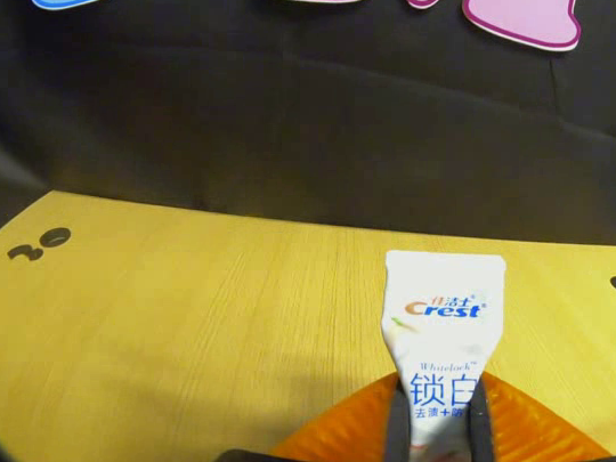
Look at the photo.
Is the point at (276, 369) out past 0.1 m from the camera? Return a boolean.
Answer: true
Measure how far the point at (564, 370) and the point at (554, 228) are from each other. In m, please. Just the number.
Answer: 0.277
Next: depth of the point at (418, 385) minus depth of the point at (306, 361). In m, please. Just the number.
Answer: -0.182
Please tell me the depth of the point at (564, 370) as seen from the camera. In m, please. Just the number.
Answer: 0.263
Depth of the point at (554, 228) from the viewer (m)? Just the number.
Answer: 0.448
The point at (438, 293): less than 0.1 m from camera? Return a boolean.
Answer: false
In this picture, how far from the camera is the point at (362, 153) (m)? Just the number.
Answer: 0.418
